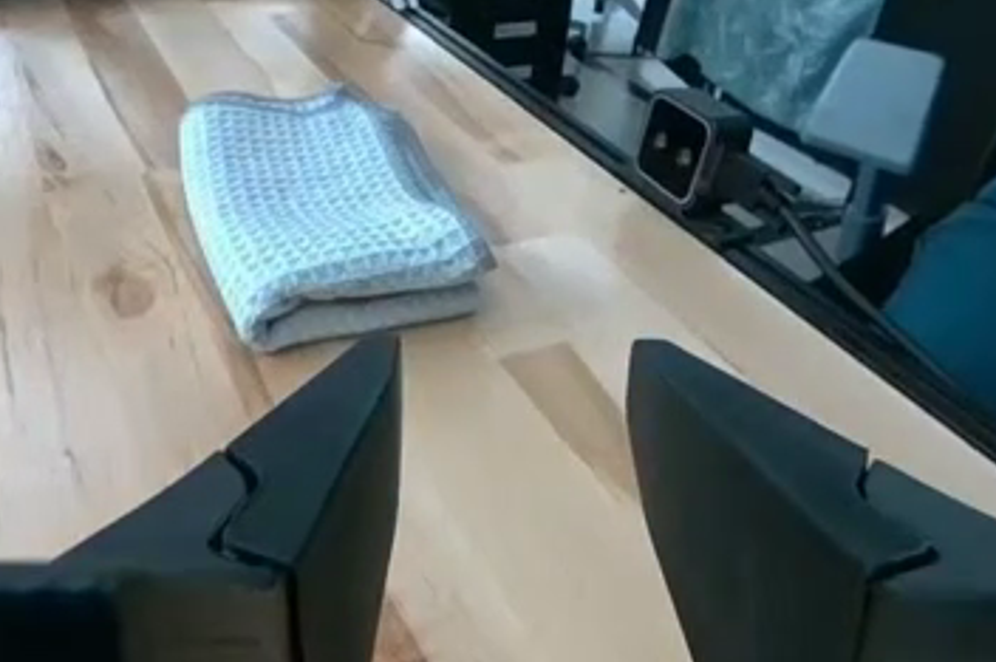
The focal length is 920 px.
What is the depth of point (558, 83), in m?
1.008
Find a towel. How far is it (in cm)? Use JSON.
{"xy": [340, 241], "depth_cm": 36.7}
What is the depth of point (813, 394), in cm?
36.1
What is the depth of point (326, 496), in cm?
6.7
